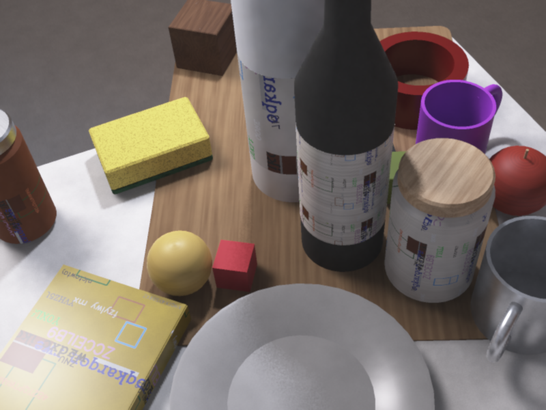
camera range to the block near (203, 37) (inches) = 30.7
line length point (482, 217) to the block near (203, 37) (inches) = 15.7
the jar near (438, 219) depth (from camera) (inches) = 20.4
farther from camera (the sponge near (151, 145) vs the mug near (499, 299)) = sponge
distance camera to point (175, 42) (inches) = 31.5
distant one of point (428, 59), point (375, 279) = point (428, 59)
point (482, 217) observed depth (inches) = 20.6
real distance the jar near (438, 219) to the mug near (499, 299) (inches) = 3.2
